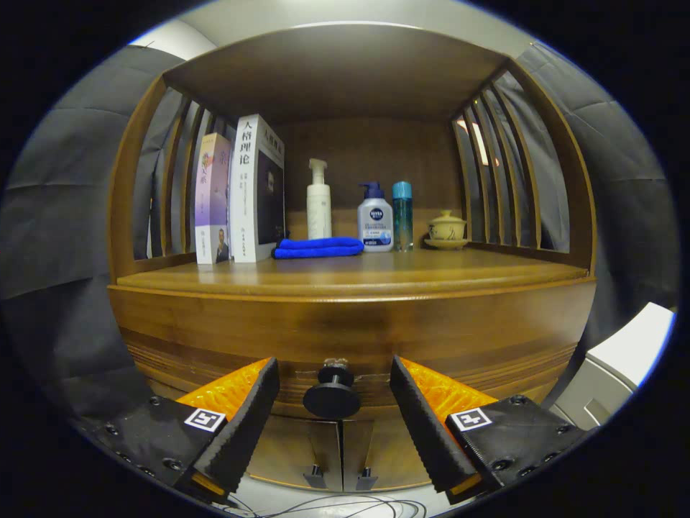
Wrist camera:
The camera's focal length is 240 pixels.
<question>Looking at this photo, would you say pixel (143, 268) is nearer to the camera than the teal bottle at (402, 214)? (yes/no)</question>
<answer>Yes</answer>
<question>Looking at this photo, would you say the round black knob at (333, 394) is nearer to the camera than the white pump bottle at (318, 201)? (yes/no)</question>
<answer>Yes</answer>
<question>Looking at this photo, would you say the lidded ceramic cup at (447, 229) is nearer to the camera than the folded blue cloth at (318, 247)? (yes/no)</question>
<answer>No</answer>
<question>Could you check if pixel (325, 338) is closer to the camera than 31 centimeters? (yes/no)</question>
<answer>Yes</answer>
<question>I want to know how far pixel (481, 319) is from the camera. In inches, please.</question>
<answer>The camera is 6.1 inches from pixel (481, 319).</answer>
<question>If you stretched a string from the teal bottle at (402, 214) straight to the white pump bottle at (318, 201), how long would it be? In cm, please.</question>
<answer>The distance is about 15.0 centimeters.</answer>
